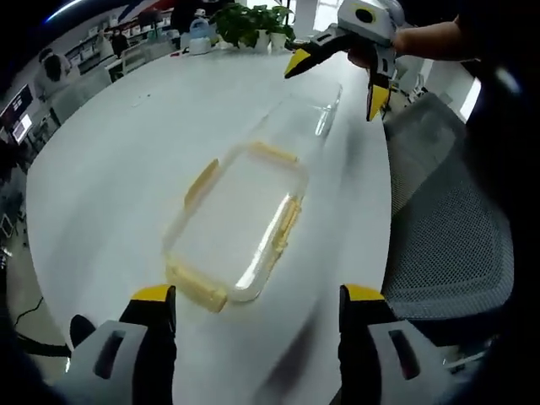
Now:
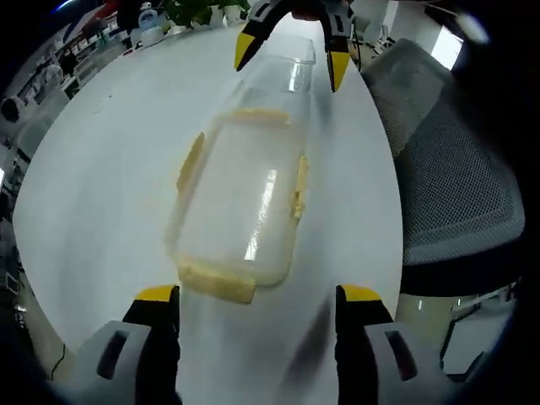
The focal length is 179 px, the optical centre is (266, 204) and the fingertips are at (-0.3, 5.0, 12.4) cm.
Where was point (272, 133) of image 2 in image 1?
[279, 171]
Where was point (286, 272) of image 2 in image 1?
[257, 294]
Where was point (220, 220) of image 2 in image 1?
[214, 237]
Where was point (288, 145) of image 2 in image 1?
[290, 186]
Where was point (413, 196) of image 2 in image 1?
[401, 252]
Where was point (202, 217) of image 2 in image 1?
[198, 231]
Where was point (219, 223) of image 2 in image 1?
[212, 239]
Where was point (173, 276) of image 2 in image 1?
[161, 272]
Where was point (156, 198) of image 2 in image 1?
[164, 205]
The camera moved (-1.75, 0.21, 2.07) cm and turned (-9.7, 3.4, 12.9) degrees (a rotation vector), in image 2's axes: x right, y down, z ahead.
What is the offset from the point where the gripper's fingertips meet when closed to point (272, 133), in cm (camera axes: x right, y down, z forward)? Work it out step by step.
In image 1: (279, 171)
Lens distortion: small
Corrected for the turn = (279, 171) rotated by (9.7, -3.4, -12.9) degrees = (257, 138)
Disparity in x = 257 - 272 = -15 px
Pixels from centre = 257 - 266 = -9 px
Depth = (focal length · move right - pixels from centre · move ahead) / disparity = (179 · (-1.75) - (-9) · 2.07) / (-15) = (-313.25 - (-18.63)) / (-15) = -294.62 / (-15) = 19.6 cm
Right of the camera ≈ 0.7 cm
Down from the camera ≈ -8.2 cm
From the fingertips = (right, down, depth) - fingertips = (0.7, -8.2, 19.6) - (-0.3, 5.0, 12.4) = (1.0, -13.2, 7.2) cm
If I closed now, would that point be between the fingertips? no
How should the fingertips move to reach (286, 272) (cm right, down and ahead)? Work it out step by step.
In image 1: (257, 294)
Lens distortion: small
Corrected for the turn = (257, 294) rotated by (9.7, -3.4, -12.9) degrees = (263, 260)
Disparity in x = 263 - 286 = -23 px
Pixels from centre = 263 - 266 = -3 px
Depth = (focal length · move right - pixels from centre · move ahead) / disparity = (179 · (-1.75) - (-3) · 2.07) / (-23) = (-313.25 - (-6.21)) / (-23) = -307.04 / (-23) = 13.3 cm
Right of the camera ≈ 1.6 cm
Down from the camera ≈ 5.3 cm
From the fingertips = (right, down, depth) - fingertips = (1.6, 5.3, 13.3) - (-0.3, 5.0, 12.4) = (1.9, 0.3, 0.9) cm
If I closed now, would that point be between the fingertips? maybe
